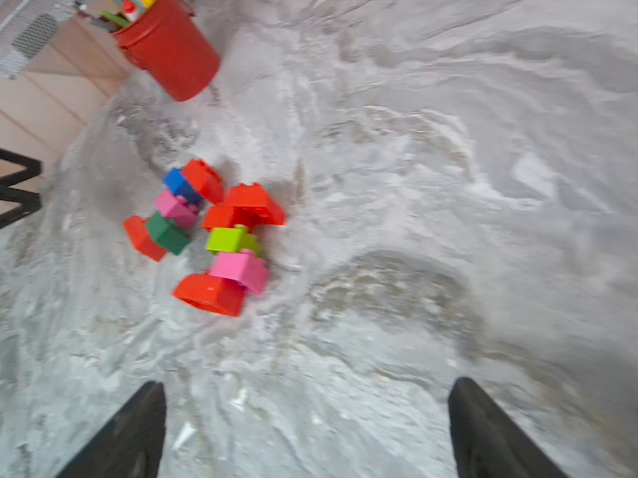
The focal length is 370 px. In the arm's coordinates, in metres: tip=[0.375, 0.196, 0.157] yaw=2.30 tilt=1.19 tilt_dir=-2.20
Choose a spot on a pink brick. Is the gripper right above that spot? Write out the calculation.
Pink brick: at (244, 268)
Where the gripper would land: (442, 459)
Offset right in the image ≈ -0.121 m
Offset up in the image ≈ 0.116 m
Image right, in the arm's axes = (cos(yaw), sin(yaw)) = (cos(2.30), sin(2.30)) = (-0.666, 0.746)
Image up, in the arm's axes = (-sin(yaw), cos(yaw)) = (-0.746, -0.666)
Move = offset right × image right + offset up × image up = -0.121 × (-0.666, 0.746) + 0.116 × (-0.746, -0.666) = (-0.006, -0.168) m
New position = tip + move = (0.375, 0.196) + (-0.006, -0.168) = (0.369, 0.028) m
Length of the move = √((-0.006)² + (-0.168)²) = 0.168 m
Lined up (within 0.02 m)? 0.168 ≥ 0.02, so no
